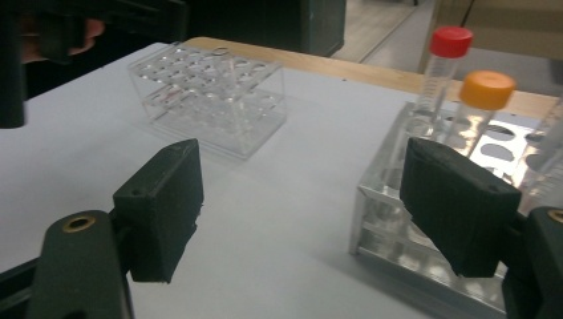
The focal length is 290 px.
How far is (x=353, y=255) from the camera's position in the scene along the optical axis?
0.695ft

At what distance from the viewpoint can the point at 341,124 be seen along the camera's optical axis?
332mm

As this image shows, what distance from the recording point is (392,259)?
0.646 ft

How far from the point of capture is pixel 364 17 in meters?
2.71

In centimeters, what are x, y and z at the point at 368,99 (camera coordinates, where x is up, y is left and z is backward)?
(7.6, -11.1, -36.6)

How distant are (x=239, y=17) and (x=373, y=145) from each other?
1.28 m

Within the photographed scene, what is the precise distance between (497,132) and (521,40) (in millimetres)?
1380

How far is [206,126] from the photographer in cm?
30.5

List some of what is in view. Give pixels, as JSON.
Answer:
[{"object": "clear rack", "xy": [213, 100]}]

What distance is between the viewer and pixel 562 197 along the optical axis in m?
0.14

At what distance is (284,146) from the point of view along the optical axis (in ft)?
1.02

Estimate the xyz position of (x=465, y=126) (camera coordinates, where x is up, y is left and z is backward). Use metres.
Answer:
(0.016, -0.094, -0.146)

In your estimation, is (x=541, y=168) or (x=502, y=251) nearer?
(x=502, y=251)

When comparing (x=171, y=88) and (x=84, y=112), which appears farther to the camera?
(x=84, y=112)

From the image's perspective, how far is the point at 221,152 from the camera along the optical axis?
31.2cm

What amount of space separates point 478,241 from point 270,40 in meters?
1.54

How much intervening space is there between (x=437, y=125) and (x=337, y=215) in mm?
101

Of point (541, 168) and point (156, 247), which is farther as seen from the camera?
point (541, 168)
